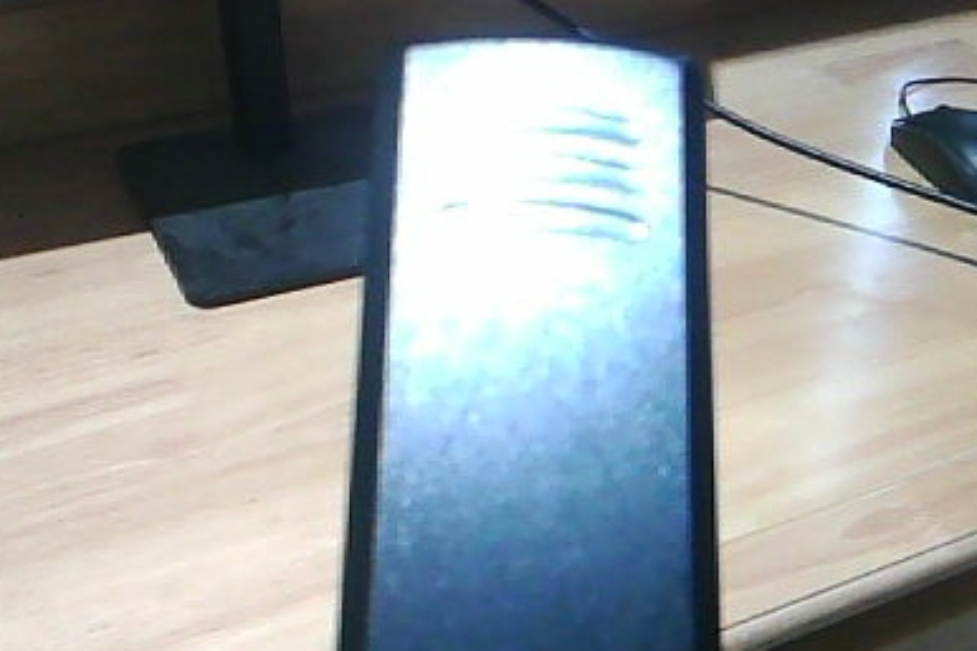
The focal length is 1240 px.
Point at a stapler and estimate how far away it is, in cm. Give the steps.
Pixel: (530, 421)
Edges: (345, 583), (715, 583)
Size in the image = 715 − 345 = 370 px
Real size ≈ 3.0 cm
Depth = focal length × real size / size in the image = 1240 × 3.0 / 370 = 10.1 cm
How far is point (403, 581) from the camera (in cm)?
10.1
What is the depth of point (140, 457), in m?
0.56
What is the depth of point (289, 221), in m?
0.70
